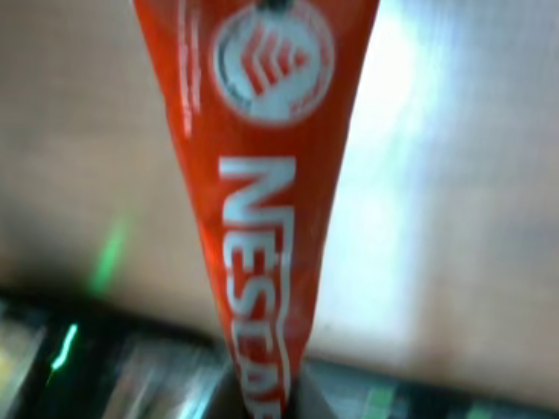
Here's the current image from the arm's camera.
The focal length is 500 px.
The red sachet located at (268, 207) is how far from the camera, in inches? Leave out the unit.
2.5
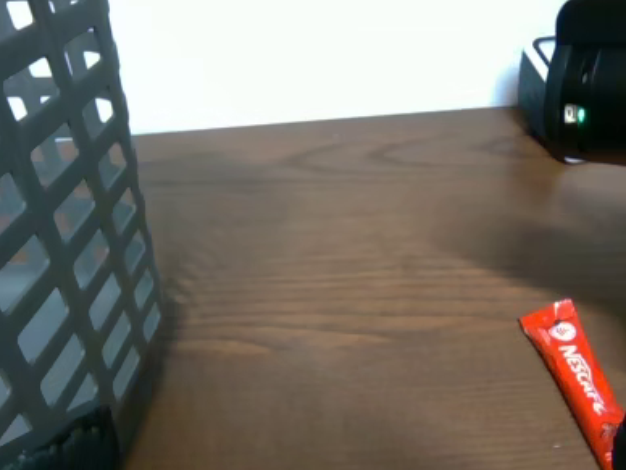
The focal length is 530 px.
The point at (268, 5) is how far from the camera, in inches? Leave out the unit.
21.0
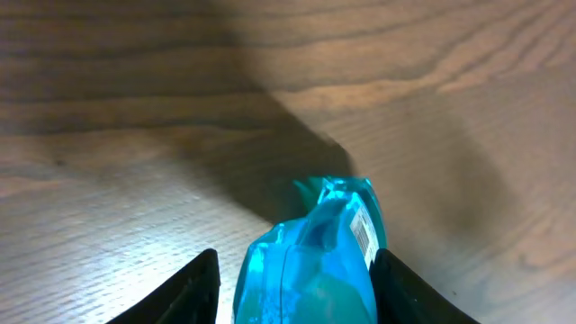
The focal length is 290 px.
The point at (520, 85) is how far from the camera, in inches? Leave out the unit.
10.5
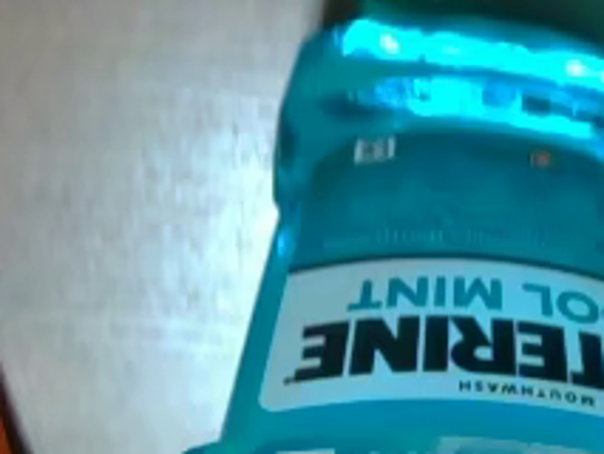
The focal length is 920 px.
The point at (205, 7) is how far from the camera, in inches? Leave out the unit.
7.2
